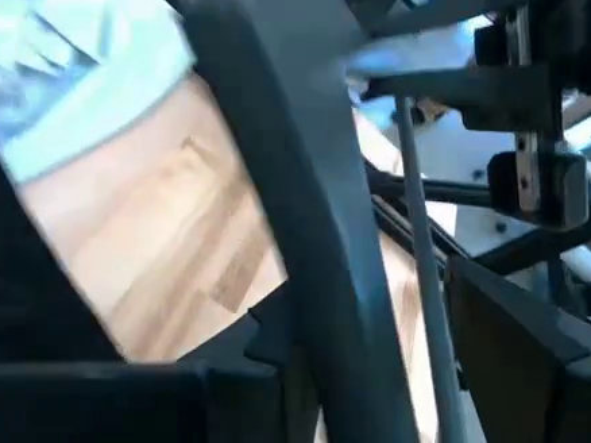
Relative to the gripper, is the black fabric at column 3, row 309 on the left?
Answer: yes
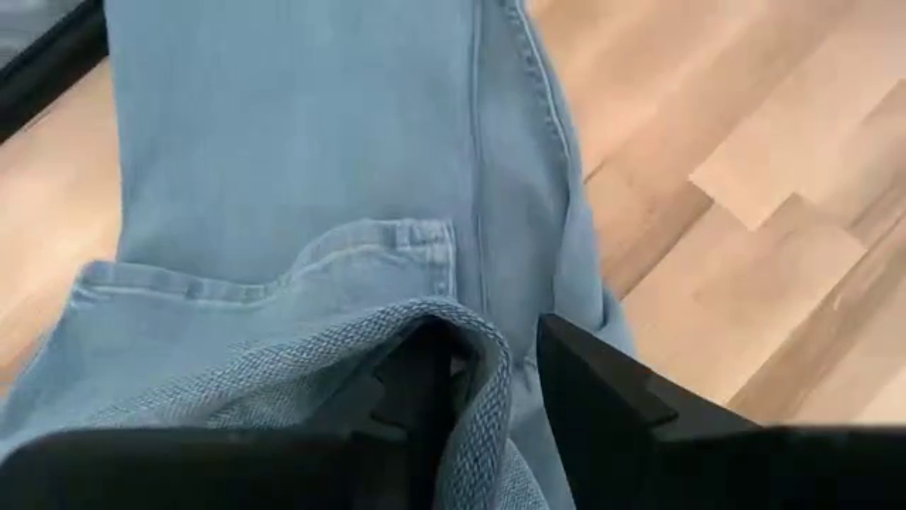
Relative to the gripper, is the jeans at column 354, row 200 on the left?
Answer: yes
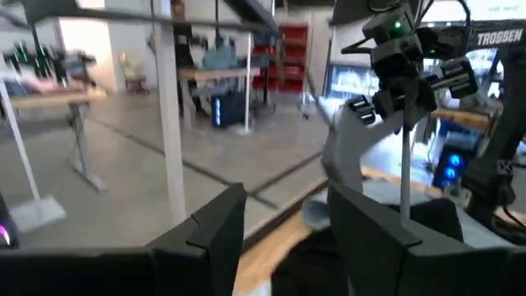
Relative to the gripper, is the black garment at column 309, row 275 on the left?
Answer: no
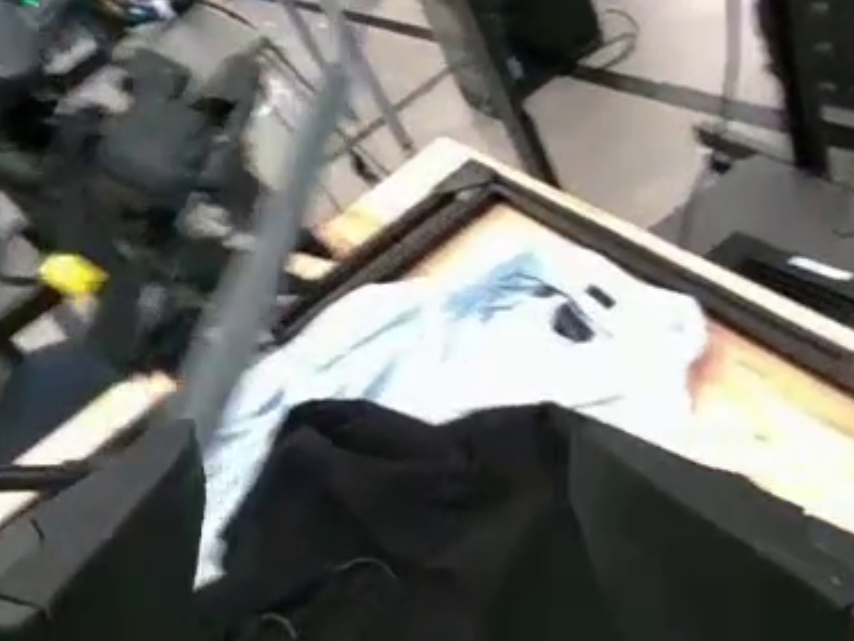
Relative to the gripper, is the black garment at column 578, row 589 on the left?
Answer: no
